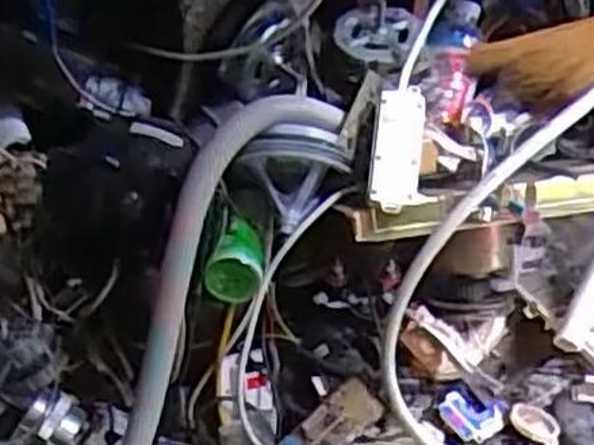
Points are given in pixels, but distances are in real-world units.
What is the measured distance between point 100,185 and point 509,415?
1.949 feet

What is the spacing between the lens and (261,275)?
1.098 metres

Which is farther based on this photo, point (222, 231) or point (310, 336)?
point (310, 336)

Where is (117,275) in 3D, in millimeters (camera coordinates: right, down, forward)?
(-222, 65, 1123)

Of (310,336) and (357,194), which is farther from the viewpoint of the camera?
(310,336)

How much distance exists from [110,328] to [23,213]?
17.9 centimetres

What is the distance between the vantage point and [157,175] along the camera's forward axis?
107.1 cm

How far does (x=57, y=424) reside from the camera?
3.469 feet

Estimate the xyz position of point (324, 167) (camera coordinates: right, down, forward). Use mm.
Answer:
(30, -63, 1054)

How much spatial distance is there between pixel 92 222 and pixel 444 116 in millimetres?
458

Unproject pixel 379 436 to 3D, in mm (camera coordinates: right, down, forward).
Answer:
(103, 266, 1144)

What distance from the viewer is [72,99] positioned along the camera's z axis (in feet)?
3.516

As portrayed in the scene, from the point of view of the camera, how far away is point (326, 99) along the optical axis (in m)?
1.128

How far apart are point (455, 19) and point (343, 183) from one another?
1.031 feet

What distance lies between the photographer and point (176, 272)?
3.593ft

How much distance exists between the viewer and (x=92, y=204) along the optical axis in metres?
1.091

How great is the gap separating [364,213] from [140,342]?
0.327 meters

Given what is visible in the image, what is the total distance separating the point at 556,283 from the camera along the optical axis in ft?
4.014

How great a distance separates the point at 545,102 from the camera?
3.852ft

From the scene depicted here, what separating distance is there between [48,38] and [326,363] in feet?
1.653
